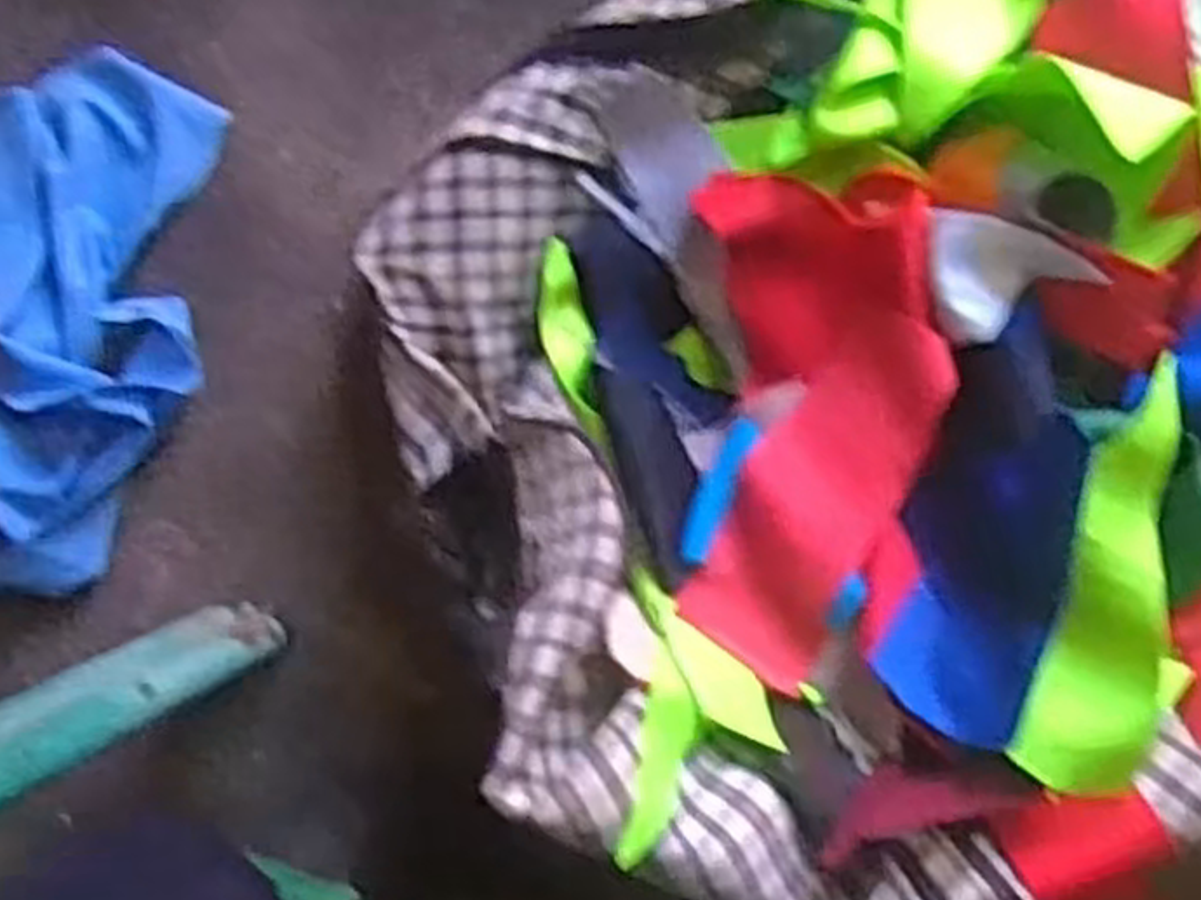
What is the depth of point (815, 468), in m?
0.560
